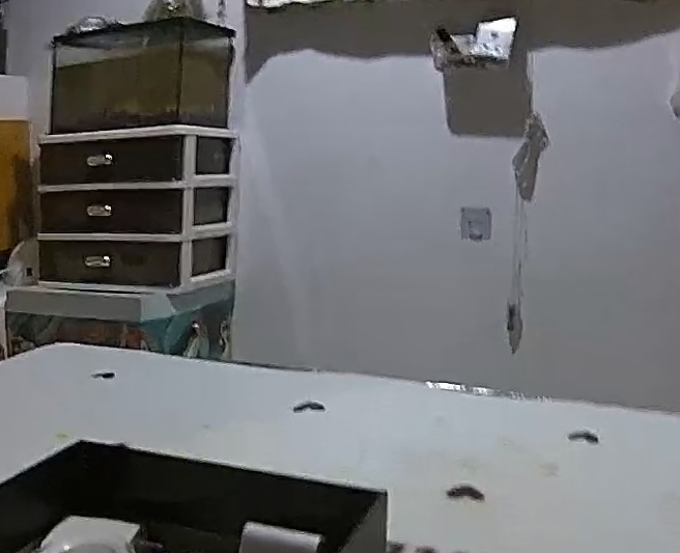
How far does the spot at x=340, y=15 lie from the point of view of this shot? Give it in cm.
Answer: 136.7 cm.
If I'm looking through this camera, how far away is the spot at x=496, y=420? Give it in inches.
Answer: Roughly 26.9 in from the viewpoint.
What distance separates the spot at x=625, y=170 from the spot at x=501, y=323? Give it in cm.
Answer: Straight line: 34.3 cm.
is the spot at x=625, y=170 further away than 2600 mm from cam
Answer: no
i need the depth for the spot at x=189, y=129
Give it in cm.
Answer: That's 128.7 cm.
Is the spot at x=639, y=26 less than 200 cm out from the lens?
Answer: yes
